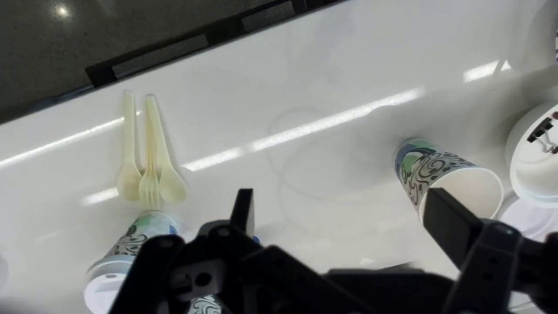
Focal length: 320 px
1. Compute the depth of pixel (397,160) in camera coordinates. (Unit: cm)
41.2
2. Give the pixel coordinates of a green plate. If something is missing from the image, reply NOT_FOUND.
NOT_FOUND
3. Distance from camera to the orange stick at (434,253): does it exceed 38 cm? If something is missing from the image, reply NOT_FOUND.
NOT_FOUND
